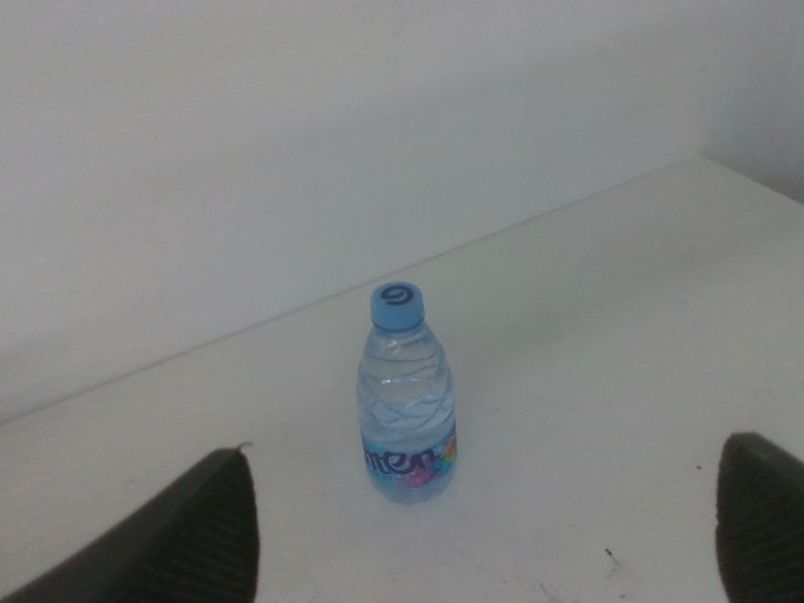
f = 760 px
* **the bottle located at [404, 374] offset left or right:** Left 0.04 metres.
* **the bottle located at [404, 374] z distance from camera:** 0.46 metres.
